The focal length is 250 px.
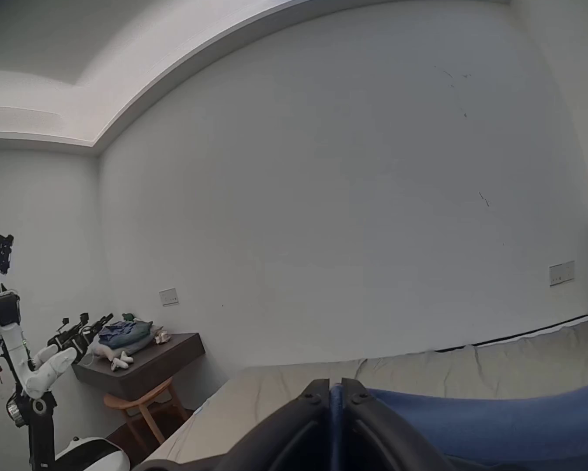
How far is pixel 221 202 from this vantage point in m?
1.276

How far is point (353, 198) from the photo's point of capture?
40.85 inches

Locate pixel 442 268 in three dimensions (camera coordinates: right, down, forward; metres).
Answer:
(0.618, 0.122, 0.904)

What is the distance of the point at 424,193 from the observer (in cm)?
93.1

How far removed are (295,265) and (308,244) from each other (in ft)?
0.391

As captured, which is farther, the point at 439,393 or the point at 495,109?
the point at 495,109

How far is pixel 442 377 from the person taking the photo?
0.698 meters

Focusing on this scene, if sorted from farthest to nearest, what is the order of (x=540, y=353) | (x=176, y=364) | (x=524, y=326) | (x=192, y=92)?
1. (x=192, y=92)
2. (x=176, y=364)
3. (x=524, y=326)
4. (x=540, y=353)

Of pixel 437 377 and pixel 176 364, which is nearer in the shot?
pixel 437 377

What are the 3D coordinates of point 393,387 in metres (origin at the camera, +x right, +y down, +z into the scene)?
(0.360, 0.560, 0.749)

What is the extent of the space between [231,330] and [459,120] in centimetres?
154.9

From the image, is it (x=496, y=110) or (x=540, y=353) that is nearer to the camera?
(x=540, y=353)

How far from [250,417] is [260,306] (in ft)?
1.802

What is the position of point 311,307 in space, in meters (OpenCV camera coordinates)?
(0.075, 0.332, 1.115)

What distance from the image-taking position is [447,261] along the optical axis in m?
0.897

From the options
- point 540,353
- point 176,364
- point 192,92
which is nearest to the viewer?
point 540,353

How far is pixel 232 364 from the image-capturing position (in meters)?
1.308

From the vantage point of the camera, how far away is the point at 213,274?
1.313m

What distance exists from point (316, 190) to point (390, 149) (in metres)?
0.369

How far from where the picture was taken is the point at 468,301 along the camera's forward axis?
2.810 feet

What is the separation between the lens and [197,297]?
1.370 metres

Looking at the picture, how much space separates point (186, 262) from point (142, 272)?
19.42 inches

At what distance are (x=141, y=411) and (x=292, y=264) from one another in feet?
3.433
